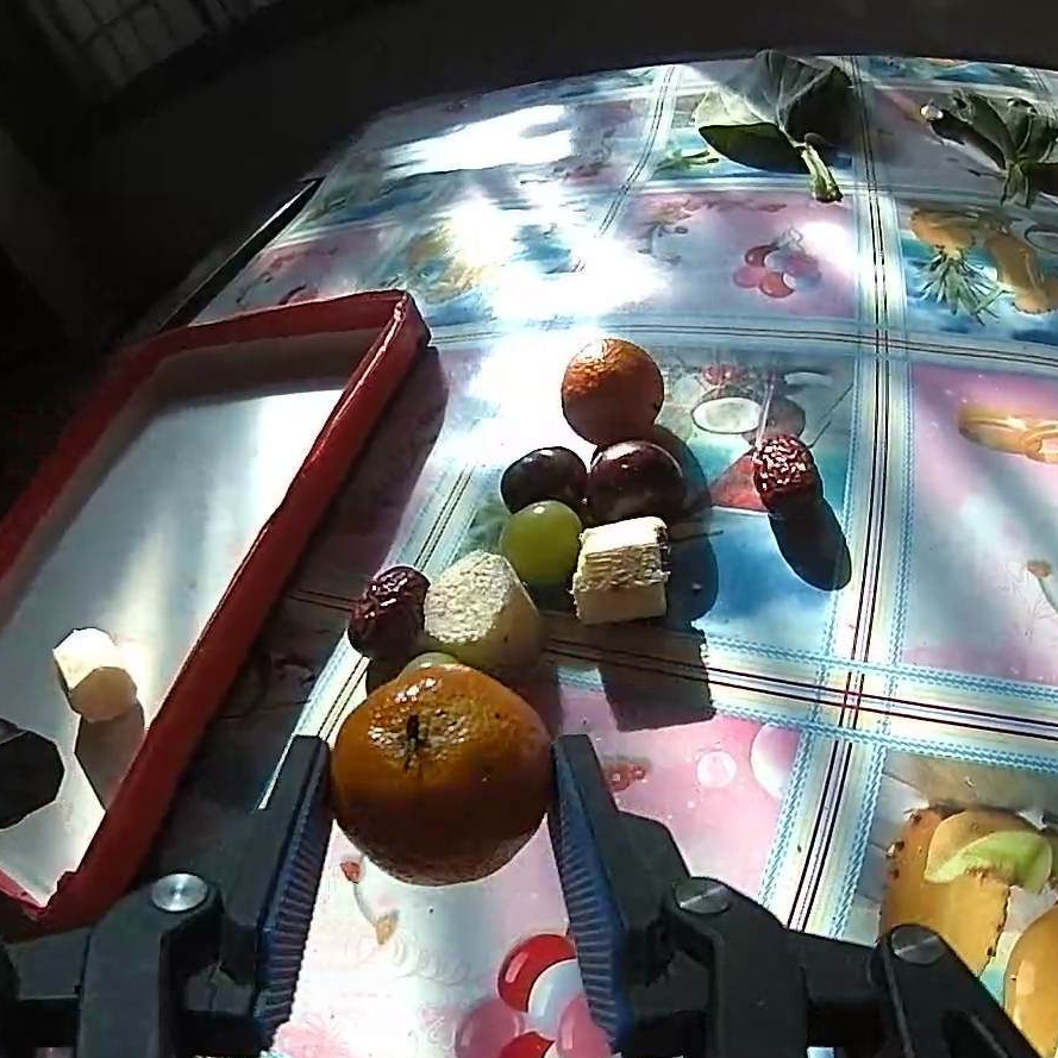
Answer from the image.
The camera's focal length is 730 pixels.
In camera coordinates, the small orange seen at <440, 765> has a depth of 9.7cm.
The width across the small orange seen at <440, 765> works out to 3.3cm.
